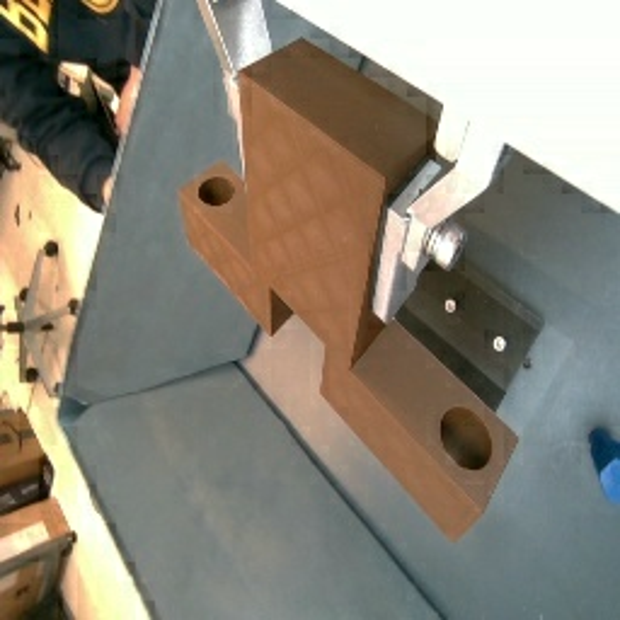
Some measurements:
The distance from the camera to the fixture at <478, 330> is 13.9 inches.
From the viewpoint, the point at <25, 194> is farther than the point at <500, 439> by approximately 104.4 inches.
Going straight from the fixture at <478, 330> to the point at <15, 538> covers 102.8 inches.
